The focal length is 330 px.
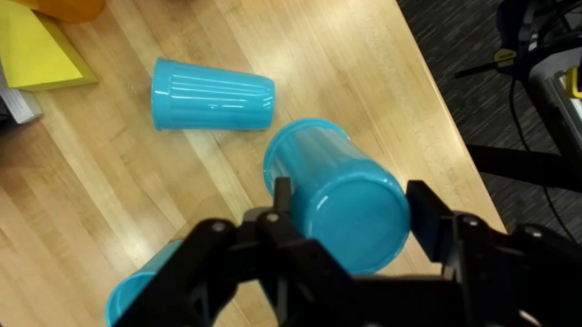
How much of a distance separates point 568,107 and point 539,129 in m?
1.260

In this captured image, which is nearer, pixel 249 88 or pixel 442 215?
pixel 442 215

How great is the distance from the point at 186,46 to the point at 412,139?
294mm

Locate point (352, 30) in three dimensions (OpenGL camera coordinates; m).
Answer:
(0.073, 0.159, -0.398)

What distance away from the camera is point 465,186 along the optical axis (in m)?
0.422

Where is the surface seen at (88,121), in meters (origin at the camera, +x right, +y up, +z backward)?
(-0.237, 0.049, -0.390)

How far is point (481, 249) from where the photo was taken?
101mm

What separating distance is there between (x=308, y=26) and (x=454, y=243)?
0.343 metres

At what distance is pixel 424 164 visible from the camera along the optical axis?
417 mm

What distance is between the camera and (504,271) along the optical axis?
0.092 metres

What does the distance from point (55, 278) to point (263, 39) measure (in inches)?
14.93

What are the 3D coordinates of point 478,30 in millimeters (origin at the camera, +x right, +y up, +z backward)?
(796, 568, -1423)

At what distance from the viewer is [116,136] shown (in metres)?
0.393

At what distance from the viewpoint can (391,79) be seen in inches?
15.97

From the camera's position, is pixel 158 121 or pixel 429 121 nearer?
pixel 158 121

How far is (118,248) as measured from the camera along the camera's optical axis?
1.324ft

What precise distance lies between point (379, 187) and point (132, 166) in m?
0.336

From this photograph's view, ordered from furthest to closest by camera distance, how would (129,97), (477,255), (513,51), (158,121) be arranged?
(513,51) → (129,97) → (158,121) → (477,255)

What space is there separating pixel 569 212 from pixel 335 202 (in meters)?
1.925

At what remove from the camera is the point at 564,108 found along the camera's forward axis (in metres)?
0.467

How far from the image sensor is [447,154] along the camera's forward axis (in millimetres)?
417

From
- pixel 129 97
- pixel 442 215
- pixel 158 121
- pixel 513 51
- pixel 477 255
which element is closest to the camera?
pixel 477 255

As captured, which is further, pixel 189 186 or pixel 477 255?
pixel 189 186
